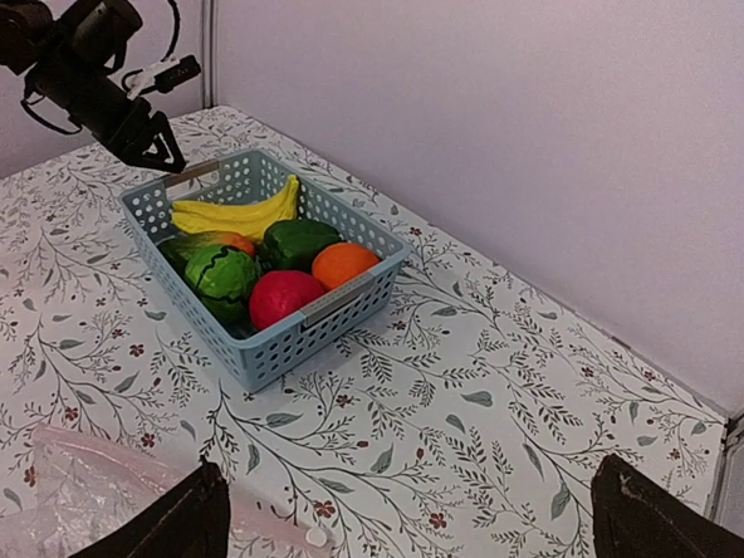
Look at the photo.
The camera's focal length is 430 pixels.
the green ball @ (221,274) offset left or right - left 16.7 cm
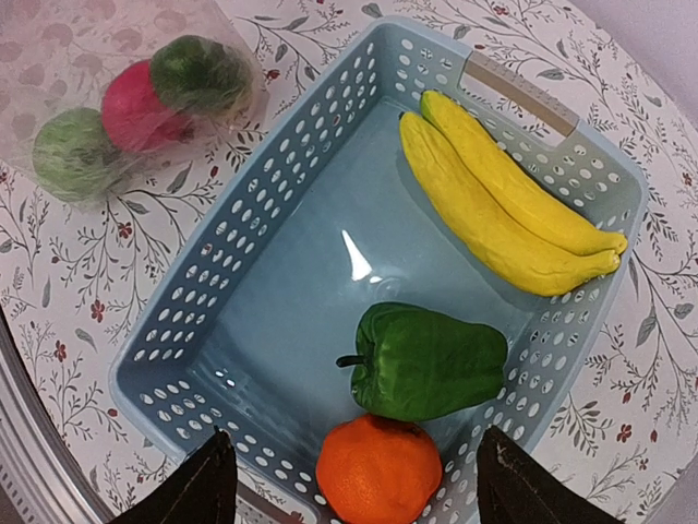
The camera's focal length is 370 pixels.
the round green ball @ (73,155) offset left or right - left 21.5 cm
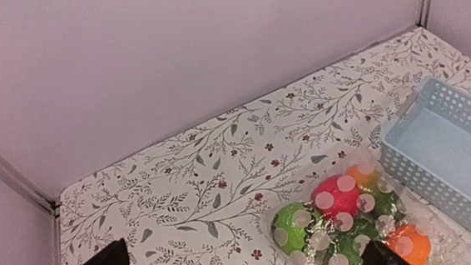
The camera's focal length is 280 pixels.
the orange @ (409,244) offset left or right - right 21.3 cm
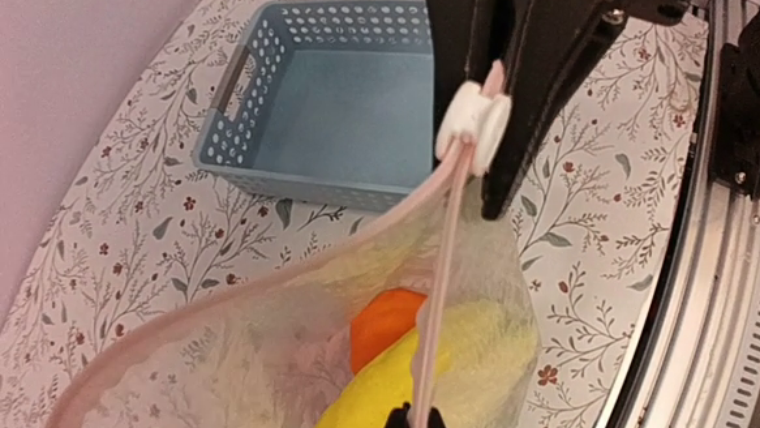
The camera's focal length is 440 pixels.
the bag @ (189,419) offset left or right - left 22.3 cm
